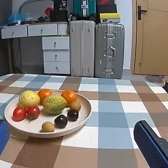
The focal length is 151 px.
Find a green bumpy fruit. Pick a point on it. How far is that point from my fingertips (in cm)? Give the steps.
Where the fingertips would meet: pixel (73, 121), depth ≈ 12.9 cm
Green bumpy fruit: pixel (54, 103), depth ≈ 32.4 cm
Forward = object depth - fingertip depth = 32.4 - 12.9 = 19.5 cm
Right of the fingertips ≈ -3.8 cm
Down from the fingertips ≈ 1.4 cm
Straight-line distance = sqrt(forward^2 + right^2 + down^2) = sqrt(19.5^2 + (-3.8)^2 + 1.4^2) = 19.9 cm
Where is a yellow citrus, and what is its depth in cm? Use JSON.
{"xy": [29, 98], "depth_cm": 34.0}
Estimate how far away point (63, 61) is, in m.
1.874
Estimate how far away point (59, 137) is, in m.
0.271
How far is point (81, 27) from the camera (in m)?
1.687
